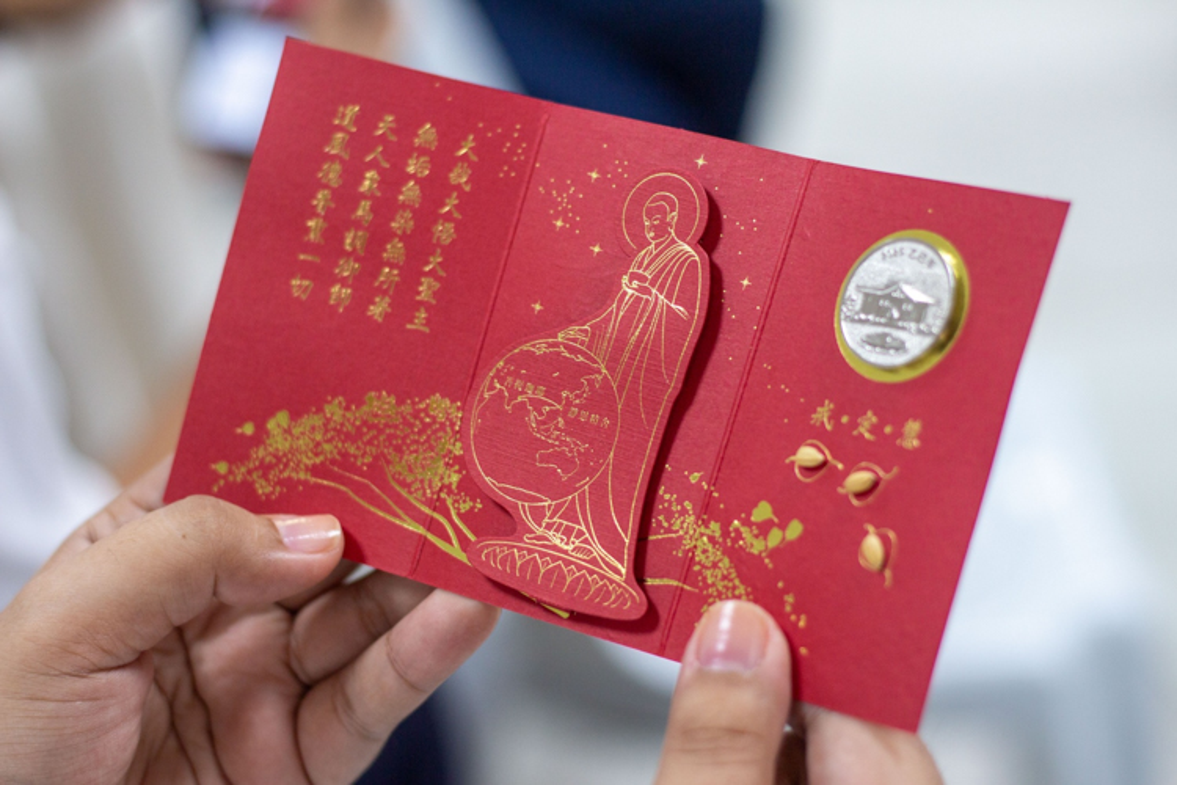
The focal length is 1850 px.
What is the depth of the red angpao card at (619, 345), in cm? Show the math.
Edge pixels: (228, 249), (992, 470)
Real size ≈ 15.5 cm
Apparent size = √((992 − 228)² + (470 − 249)²) = 795 px
Distance from the camera = focal length × real size ÷ apparent size = 1850 × 15.5 ÷ 795 = 36.1 cm
